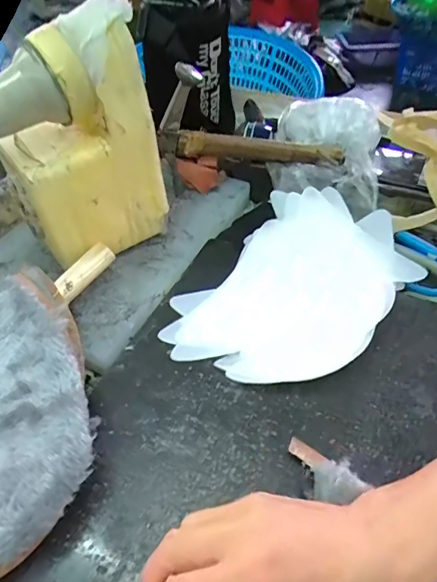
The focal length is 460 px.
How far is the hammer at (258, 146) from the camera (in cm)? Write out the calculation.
Edge pixels: (167, 108), (342, 156)
True size across the line of sight ≈ 20.2 cm
Size in the image = sqrt((342 - 167)^2 + (156 - 108)^2) = 181 px
Distance from the camera = focal length * true size / size in the image = 460 * 20.2 / 181 = 51.3 cm
